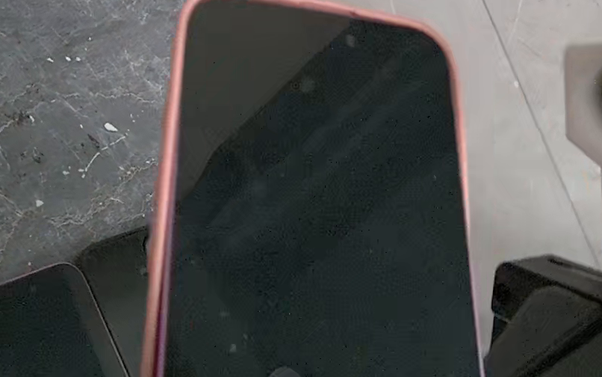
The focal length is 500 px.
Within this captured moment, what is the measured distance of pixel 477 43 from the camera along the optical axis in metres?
0.636

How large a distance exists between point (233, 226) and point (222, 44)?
0.125 feet

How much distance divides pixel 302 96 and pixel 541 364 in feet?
0.286

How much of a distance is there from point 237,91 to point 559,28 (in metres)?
0.585

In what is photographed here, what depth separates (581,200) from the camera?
608 millimetres

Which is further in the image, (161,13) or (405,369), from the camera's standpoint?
(161,13)

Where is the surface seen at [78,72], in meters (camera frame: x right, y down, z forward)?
(-0.142, -0.068, 0.322)

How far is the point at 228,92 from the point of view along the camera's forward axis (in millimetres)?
109

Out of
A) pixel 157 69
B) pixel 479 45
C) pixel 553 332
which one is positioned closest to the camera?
pixel 553 332

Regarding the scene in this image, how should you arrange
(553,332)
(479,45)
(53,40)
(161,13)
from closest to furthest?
(553,332), (53,40), (161,13), (479,45)

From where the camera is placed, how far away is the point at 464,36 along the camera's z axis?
2.106 ft

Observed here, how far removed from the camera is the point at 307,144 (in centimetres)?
11.0

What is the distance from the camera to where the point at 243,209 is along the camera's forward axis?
0.103 meters

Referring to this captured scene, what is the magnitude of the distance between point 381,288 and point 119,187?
0.245 metres

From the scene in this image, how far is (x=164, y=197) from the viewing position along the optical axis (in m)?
0.099

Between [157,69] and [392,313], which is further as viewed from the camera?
[157,69]

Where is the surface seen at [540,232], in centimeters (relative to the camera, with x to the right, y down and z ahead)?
(29.4, 5.4, 63.5)

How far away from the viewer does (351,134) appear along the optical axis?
0.114 meters

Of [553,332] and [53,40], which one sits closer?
[553,332]

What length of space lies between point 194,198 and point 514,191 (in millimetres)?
611

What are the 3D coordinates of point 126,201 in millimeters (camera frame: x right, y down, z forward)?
(-110, 8, 310)

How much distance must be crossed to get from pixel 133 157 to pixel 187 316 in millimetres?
257

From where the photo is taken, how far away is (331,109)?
0.375 ft
